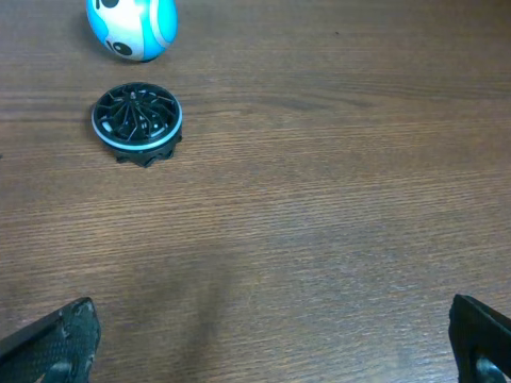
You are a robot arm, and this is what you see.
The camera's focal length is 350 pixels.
jaw alignment to the black round disc seen at 137,122 ... 7.6 cm to the left, 2.2 cm up
the blue ball toy seen at 131,25 gripper-relative location ... 8.8 cm to the left, 7.6 cm up, 17.7 cm forward
forward reach from fingertips to the black round disc seen at 137,122 ... 13.1 cm
